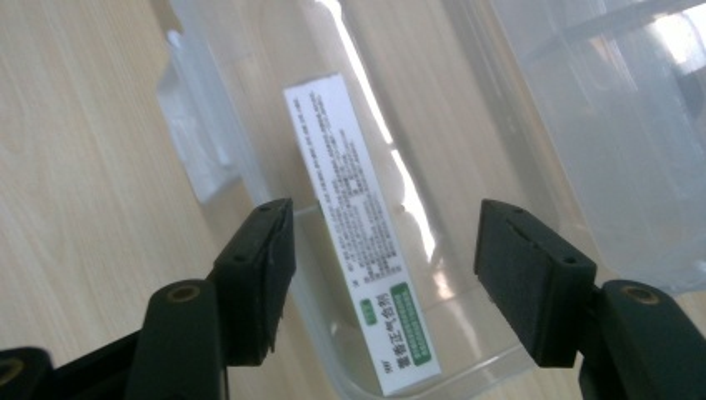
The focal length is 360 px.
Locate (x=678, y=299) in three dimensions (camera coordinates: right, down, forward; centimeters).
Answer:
(24.3, 7.4, 26.8)

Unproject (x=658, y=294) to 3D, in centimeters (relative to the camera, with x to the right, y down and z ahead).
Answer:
(5.6, 1.7, 6.6)

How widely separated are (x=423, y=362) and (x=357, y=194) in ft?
0.264

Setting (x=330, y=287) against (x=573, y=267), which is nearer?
(x=573, y=267)

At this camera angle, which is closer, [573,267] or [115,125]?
[573,267]

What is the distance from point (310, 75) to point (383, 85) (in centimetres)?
5.2

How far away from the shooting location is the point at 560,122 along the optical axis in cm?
26.5

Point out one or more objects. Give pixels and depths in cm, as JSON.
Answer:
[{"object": "carton", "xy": [355, 225], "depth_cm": 15.6}, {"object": "bin", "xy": [467, 107], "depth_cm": 26.0}]

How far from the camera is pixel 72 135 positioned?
0.241 m

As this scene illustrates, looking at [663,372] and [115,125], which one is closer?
[663,372]

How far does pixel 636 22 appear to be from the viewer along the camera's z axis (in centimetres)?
27.0

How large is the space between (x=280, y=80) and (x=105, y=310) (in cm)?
19.5

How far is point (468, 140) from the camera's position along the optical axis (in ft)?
0.852

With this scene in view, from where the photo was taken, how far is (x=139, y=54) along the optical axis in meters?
0.245

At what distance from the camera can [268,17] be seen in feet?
0.822

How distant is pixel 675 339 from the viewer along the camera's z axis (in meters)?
0.056

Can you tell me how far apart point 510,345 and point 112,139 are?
1.024 feet

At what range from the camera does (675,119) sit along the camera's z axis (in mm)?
270
